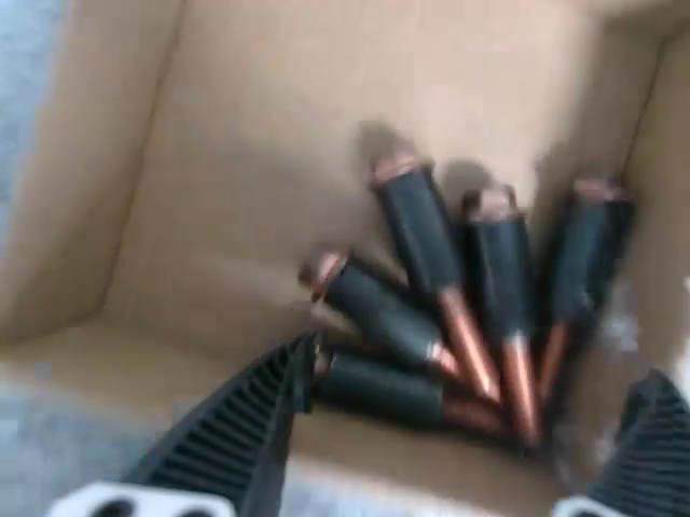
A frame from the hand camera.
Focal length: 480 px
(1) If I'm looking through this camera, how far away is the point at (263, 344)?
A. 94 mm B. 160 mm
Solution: B
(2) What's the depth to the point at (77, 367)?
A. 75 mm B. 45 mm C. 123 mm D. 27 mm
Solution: C
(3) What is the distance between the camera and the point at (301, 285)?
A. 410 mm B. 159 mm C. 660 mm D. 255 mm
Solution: B
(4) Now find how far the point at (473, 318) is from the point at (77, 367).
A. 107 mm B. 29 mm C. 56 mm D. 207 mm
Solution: A
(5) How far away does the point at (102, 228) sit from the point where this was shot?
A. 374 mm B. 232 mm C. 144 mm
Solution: C
